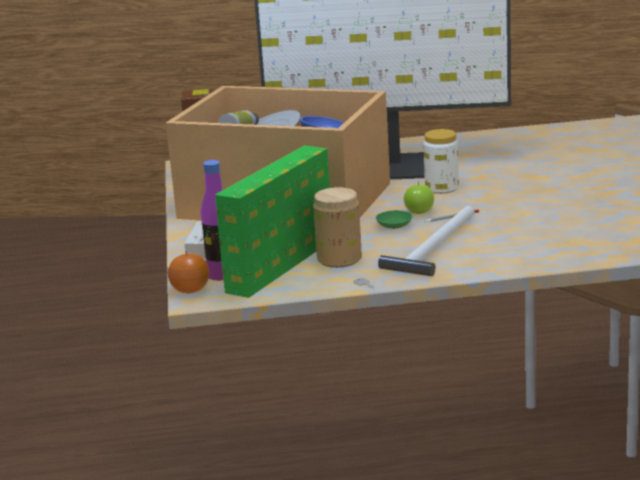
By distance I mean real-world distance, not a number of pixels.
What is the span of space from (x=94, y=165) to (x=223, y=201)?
10.829 ft

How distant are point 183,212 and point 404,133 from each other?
2.62 metres

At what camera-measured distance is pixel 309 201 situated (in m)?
2.52

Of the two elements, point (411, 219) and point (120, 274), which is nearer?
point (411, 219)

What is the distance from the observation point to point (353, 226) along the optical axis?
2465mm

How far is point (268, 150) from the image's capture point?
8.735 feet

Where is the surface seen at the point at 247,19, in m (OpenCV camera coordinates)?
(-0.296, -0.900, 5.197)

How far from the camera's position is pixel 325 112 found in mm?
2902

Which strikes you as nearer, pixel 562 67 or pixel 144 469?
pixel 144 469

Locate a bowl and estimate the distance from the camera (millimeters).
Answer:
(394, 218), 2703 millimeters

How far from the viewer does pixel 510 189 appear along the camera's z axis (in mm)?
2842

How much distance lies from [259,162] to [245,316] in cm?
44.7

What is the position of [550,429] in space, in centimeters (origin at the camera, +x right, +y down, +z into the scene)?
(66.8, 54.9, 368.9)

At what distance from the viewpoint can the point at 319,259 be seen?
8.211 ft

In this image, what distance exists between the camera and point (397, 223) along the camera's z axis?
103.85 inches

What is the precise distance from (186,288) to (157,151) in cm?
314.0

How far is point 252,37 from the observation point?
205.63 inches

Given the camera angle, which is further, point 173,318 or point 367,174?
point 367,174

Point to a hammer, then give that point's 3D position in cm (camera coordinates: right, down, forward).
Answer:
(426, 248), at (20.9, 1.7, 249.6)
